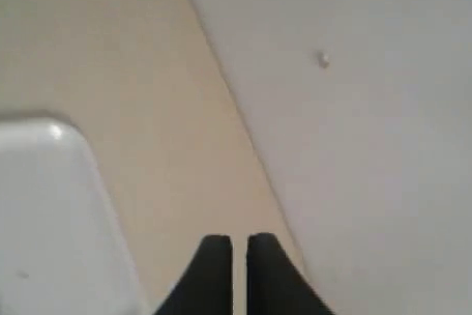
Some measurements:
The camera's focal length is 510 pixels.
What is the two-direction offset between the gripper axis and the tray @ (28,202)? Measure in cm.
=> 14.9 cm left, 10.7 cm down
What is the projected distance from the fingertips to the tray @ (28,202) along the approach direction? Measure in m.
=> 0.233 m
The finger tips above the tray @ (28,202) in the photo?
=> no
